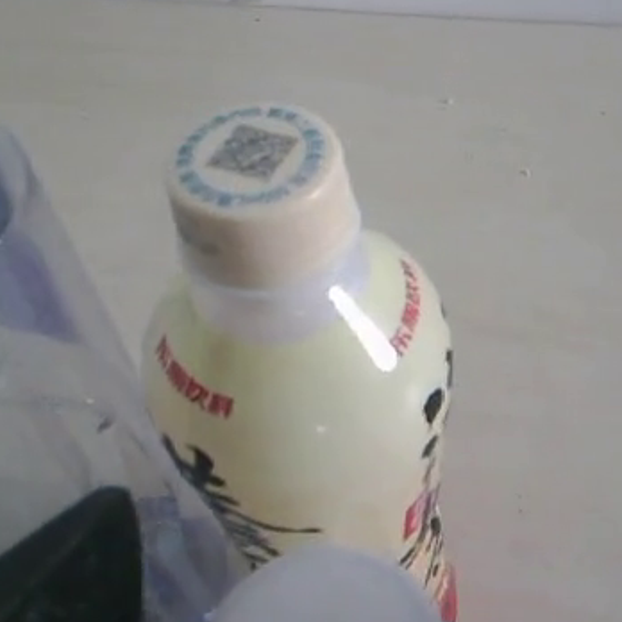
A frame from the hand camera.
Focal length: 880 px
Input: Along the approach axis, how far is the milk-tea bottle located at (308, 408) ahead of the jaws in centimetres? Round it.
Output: 4 cm
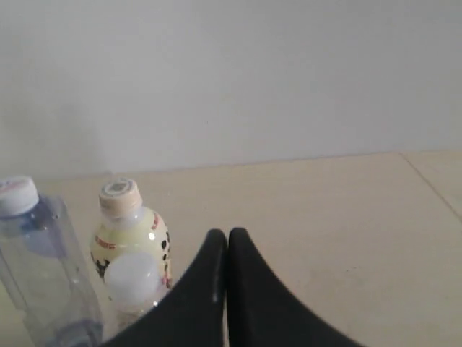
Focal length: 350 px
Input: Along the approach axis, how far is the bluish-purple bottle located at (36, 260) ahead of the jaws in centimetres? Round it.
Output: 13 cm
